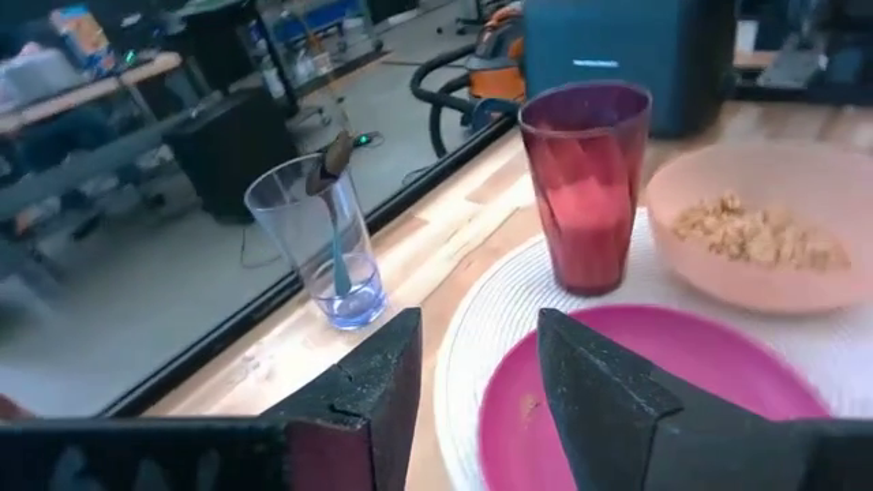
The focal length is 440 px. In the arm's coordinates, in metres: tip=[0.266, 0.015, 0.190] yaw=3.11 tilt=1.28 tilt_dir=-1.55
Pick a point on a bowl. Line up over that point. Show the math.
Bowl: at (808, 177)
Spot straight below the gripper: below the image
Gap right in the image ≈ 0.278 m
Gap up in the image ≈ 0.256 m
Image right, in the arm's axes = (cos(yaw), sin(yaw)) = (cos(3.11), sin(3.11)) = (-1.000, 0.032)
Image up, in the arm's axes = (-sin(yaw), cos(yaw)) = (-0.032, -1.000)
Move = gap right × image right + gap up × image up = 0.278 × (-1.000, 0.032) + 0.256 × (-0.032, -1.000) = (-0.286, -0.247) m
New position = tip + move = (0.266, 0.015) + (-0.286, -0.247) = (-0.020, -0.232) m
Distance to move = √((-0.286)² + (-0.247)²) = 0.378 m
Lined up before moving (within 0.02 m)? 0.378 ≥ 0.02, so no
